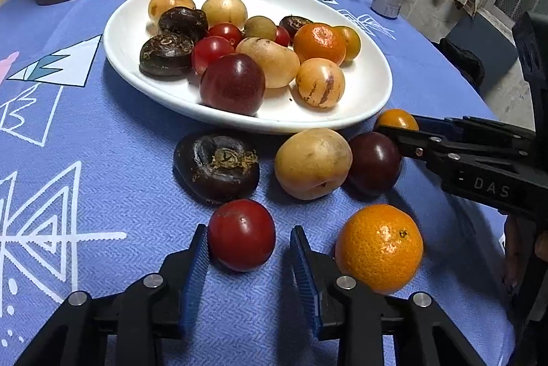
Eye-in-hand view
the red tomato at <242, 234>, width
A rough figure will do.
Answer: Approximately 3 centimetres.
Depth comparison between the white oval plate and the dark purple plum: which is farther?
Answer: The white oval plate is the farther one.
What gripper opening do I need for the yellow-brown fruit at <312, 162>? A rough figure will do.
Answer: About 4 centimetres, judging by the image.
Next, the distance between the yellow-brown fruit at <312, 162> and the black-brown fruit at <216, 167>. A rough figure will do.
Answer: About 5 centimetres.
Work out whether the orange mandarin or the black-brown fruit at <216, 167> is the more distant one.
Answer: The black-brown fruit is the more distant one.
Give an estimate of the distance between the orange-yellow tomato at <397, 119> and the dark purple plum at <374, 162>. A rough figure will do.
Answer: That's roughly 5 centimetres.
